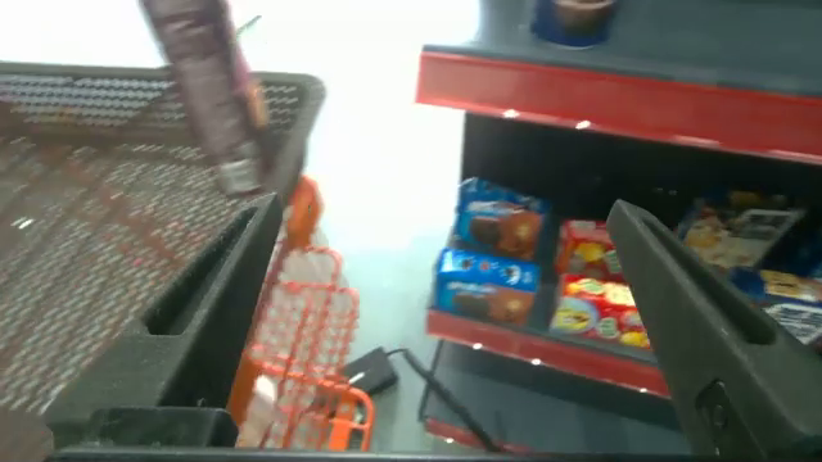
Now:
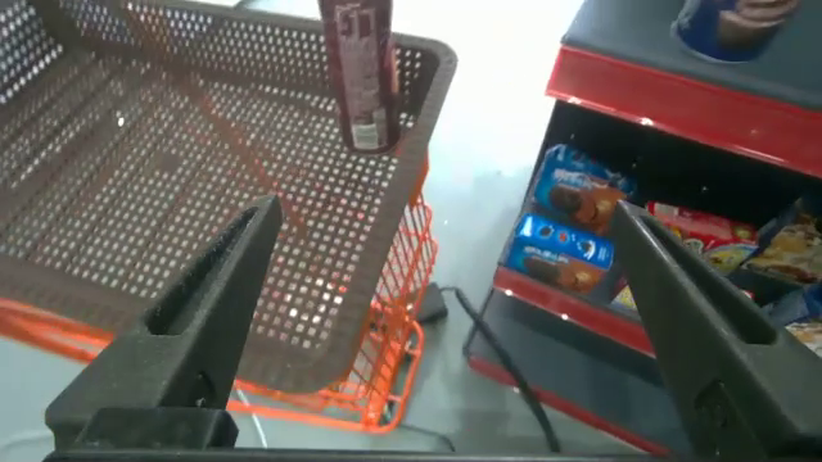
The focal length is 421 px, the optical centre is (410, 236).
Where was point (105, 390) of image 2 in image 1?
on the gripper
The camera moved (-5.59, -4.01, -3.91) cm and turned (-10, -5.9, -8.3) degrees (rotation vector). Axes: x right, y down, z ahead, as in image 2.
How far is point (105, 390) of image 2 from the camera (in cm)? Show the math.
Match in image 1: it moves with the camera, so can't triangulate
Depth ≈ 6.8 cm
